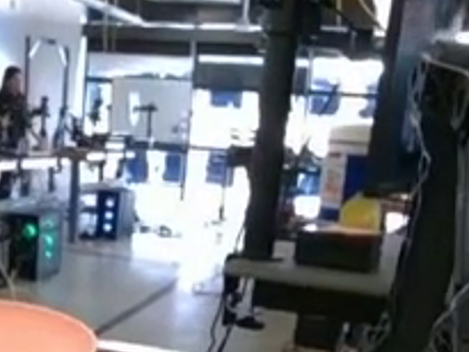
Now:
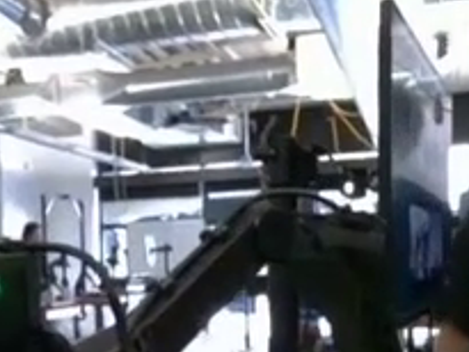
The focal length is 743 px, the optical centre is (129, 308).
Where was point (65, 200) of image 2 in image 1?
[50, 45]
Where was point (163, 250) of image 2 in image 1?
[147, 109]
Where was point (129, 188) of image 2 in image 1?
[118, 40]
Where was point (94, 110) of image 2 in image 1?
out of view
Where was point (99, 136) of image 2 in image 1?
out of view
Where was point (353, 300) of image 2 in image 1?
moved
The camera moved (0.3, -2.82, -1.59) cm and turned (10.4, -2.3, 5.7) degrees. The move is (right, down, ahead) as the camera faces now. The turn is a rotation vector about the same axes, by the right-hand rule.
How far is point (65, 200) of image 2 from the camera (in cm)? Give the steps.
Same point in image 1: (50, 45)
Lens distortion: small
With the camera's turn undone = (50, 45) rotated by (-10.4, 2.3, -5.7) degrees = (65, 197)
Parallax in y = 197 − 200 = -3 px, too small to triangulate
Estimated depth ≈ 481.7 cm
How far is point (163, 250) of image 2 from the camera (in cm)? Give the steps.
Same point in image 1: (147, 109)
Lens distortion: small
With the camera's turn undone = (147, 109) rotated by (-10.4, 2.3, -5.7) degrees = (163, 246)
Parallax in y = 246 − 250 = -4 px, too small to triangulate
Estimated depth ≈ 481.1 cm
